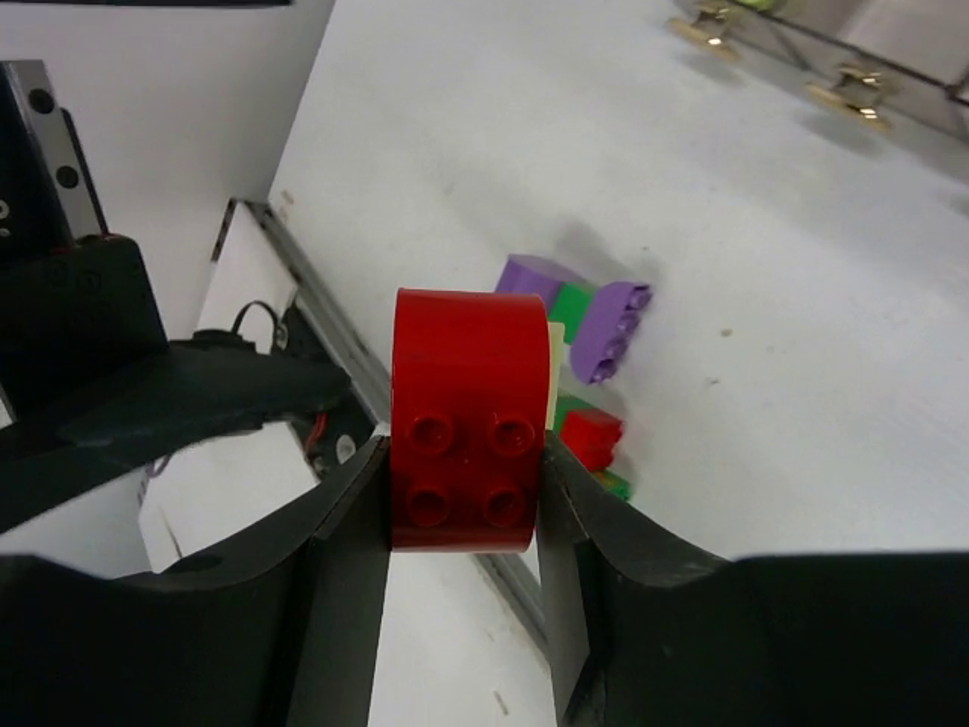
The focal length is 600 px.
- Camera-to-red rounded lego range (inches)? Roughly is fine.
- Approximately 5 in.
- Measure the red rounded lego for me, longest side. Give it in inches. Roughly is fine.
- Approximately 2 in.
